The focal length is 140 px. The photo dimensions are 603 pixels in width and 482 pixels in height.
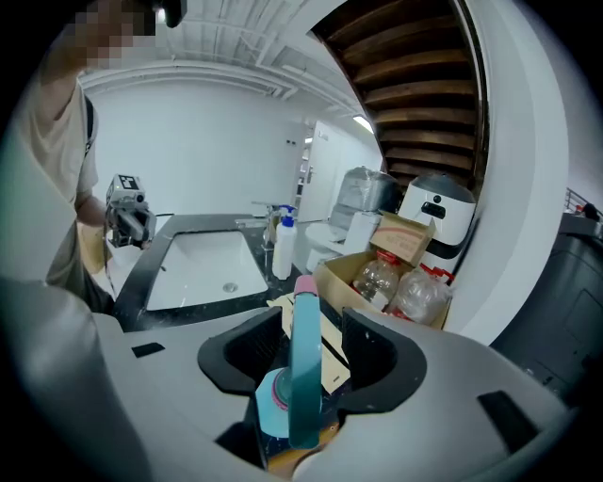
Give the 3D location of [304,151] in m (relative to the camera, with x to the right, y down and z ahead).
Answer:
(-0.040, -1.697, 2.442)

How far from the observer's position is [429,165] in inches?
53.79

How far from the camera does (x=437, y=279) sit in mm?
541

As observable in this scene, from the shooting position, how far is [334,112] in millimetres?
2149

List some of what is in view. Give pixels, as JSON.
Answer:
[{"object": "teal spray bottle", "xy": [304, 368]}]

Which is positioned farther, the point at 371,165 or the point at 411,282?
the point at 371,165

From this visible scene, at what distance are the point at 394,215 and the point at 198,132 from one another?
8.552 feet

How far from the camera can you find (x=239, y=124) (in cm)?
170.6

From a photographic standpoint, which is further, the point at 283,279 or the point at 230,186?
the point at 230,186

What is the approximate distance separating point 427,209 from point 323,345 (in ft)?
3.272

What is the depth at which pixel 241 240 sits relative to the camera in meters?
0.648

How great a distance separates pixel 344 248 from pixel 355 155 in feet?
9.887

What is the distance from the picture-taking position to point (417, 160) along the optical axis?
1.395m

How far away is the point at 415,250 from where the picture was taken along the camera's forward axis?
2.179 ft

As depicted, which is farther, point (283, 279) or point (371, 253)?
point (371, 253)

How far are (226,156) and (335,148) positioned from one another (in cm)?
208.7

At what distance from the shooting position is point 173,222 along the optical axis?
0.561 m

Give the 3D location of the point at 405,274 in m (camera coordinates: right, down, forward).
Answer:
(0.569, 0.195, 0.718)
